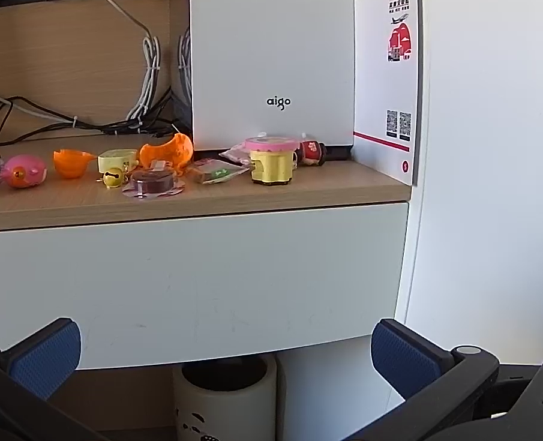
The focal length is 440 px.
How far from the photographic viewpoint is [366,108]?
21.38 inches

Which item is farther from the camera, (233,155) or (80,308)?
(233,155)

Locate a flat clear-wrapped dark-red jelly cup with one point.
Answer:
(154, 184)

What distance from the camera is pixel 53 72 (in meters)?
0.785

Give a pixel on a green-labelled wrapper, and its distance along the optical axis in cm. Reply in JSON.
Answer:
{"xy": [217, 172], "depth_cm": 43.1}

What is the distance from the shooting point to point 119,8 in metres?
0.796

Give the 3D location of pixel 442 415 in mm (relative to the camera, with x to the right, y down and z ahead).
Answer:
(29, 32, 67)

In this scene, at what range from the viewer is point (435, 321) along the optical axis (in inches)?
17.53

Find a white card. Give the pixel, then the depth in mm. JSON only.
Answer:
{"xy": [391, 81], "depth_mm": 483}

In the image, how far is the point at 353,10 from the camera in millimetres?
542

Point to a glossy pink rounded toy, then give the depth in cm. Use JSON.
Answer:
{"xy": [25, 172], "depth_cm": 43.2}

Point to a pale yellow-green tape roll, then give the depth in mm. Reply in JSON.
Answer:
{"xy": [118, 160], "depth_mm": 461}

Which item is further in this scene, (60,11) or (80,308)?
(60,11)

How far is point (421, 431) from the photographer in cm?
6.3

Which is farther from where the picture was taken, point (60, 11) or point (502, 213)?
point (60, 11)

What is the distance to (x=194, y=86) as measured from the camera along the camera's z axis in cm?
49.7

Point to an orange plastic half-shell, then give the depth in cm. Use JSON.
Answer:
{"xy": [73, 162], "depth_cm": 48.7}

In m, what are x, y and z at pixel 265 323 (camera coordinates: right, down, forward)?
(-0.005, 0.101, 0.440)

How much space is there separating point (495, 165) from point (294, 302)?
9.09 inches

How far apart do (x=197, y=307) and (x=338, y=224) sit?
15.6cm

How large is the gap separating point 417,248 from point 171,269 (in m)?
0.256

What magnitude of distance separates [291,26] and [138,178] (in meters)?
0.272

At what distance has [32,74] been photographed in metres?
0.768
